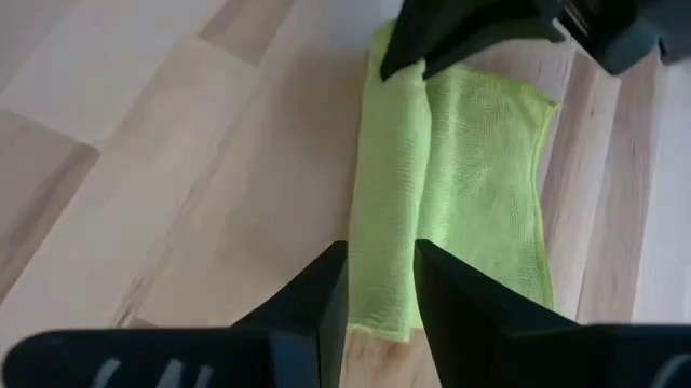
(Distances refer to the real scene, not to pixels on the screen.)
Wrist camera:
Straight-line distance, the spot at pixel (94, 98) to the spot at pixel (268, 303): 13.8 cm.
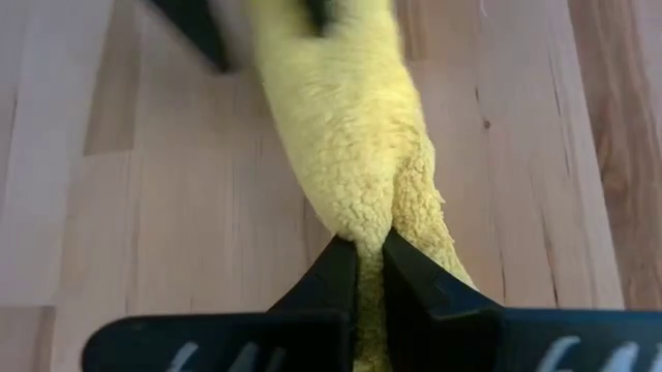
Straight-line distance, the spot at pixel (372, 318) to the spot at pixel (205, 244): 5.9 cm.
